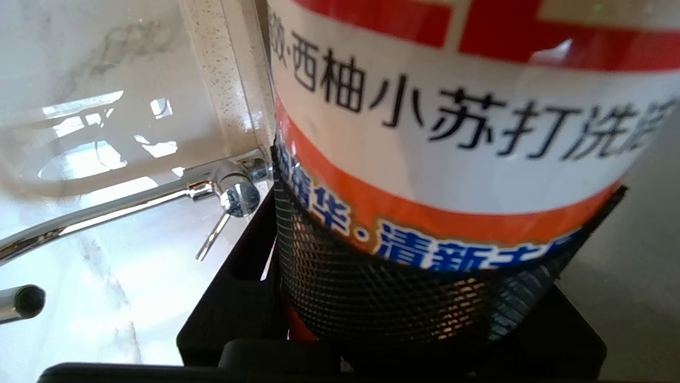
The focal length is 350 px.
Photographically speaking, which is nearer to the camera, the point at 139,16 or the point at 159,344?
the point at 139,16

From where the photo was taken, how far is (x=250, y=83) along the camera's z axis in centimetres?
44.6

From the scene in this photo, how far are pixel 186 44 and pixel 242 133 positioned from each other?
0.130 metres

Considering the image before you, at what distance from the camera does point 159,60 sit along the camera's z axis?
0.418 m

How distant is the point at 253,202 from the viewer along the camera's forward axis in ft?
1.376

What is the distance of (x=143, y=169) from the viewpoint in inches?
18.09

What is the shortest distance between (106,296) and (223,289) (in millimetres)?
540

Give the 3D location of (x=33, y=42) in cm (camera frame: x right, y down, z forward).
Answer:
(-32.4, -16.0, 35.7)

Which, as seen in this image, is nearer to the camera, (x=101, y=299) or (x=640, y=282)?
(x=640, y=282)

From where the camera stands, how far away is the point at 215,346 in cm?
7.2

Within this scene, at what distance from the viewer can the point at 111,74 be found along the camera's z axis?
40.1 centimetres

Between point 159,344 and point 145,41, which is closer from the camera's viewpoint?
point 145,41

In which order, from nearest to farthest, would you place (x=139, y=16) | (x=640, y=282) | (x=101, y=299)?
(x=640, y=282), (x=139, y=16), (x=101, y=299)

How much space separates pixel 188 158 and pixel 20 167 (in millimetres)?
181

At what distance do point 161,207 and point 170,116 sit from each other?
13.1 centimetres

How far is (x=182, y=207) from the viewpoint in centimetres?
50.4

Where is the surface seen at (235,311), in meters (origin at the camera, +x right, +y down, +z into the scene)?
(-0.025, 0.027, 0.079)

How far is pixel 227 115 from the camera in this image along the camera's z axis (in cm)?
47.7

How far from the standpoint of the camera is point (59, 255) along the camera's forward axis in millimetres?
449

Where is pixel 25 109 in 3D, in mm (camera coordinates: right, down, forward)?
(-349, -95, 375)

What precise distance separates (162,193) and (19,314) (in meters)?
0.206

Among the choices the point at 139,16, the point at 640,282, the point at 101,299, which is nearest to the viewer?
the point at 640,282

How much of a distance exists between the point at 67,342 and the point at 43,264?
0.452 feet
